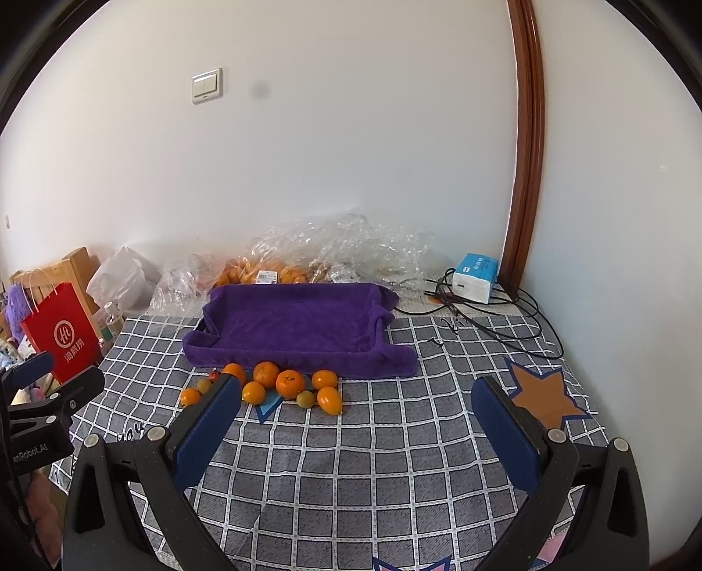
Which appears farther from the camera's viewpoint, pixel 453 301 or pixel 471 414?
pixel 453 301

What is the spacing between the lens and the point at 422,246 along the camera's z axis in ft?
1.965

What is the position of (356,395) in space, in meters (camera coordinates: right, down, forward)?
(0.001, 0.136, 0.363)

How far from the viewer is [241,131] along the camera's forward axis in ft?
1.696

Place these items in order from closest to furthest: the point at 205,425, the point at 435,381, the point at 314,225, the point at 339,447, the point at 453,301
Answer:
the point at 205,425 → the point at 339,447 → the point at 435,381 → the point at 453,301 → the point at 314,225

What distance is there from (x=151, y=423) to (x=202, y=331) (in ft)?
0.667

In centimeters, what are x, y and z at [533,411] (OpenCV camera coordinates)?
(25.8, 16.4, 30.6)

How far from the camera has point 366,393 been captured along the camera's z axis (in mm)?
365

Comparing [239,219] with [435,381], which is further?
[239,219]

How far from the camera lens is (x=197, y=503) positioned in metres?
0.204

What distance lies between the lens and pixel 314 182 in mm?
594

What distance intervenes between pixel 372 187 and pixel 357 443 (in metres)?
0.537

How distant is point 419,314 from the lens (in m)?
0.521

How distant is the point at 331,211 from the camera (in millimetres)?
630

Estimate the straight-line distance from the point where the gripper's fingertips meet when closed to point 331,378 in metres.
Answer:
0.249

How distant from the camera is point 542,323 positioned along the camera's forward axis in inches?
20.79

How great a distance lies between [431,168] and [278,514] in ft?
2.303

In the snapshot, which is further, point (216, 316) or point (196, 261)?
point (196, 261)

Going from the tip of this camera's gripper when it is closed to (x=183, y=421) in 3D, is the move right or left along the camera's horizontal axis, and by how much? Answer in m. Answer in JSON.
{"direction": "left", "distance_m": 0.059}

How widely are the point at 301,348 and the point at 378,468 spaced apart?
0.769ft

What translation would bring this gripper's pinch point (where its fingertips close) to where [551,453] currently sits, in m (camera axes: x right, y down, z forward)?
(0.057, 0.009, -0.075)

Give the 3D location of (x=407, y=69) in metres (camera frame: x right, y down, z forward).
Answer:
(0.119, -0.526, 0.443)

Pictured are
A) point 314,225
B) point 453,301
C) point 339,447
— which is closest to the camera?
point 339,447

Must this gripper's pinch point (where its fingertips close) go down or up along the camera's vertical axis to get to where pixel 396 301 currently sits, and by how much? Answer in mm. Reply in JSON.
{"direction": "up", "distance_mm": 31}

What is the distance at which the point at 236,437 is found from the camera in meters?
0.292

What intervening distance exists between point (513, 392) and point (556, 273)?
33.6cm

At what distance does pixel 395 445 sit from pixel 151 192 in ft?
2.814
